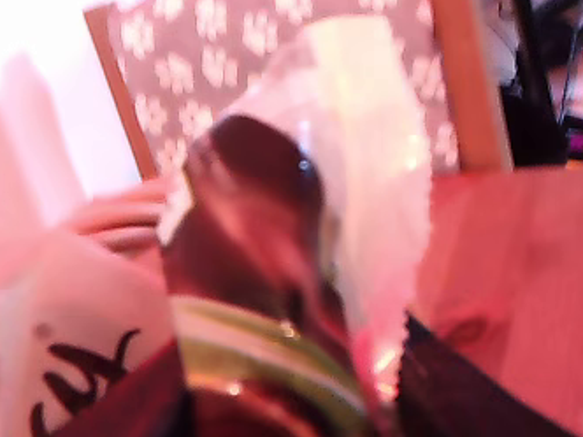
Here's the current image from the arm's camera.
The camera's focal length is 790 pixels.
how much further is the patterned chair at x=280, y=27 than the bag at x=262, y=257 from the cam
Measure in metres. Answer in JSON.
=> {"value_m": 0.516}
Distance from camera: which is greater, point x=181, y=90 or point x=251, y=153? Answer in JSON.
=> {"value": "point x=181, y=90"}
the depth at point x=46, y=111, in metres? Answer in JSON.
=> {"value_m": 0.720}
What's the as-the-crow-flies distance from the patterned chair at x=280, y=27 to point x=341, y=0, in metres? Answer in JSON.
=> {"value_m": 0.058}
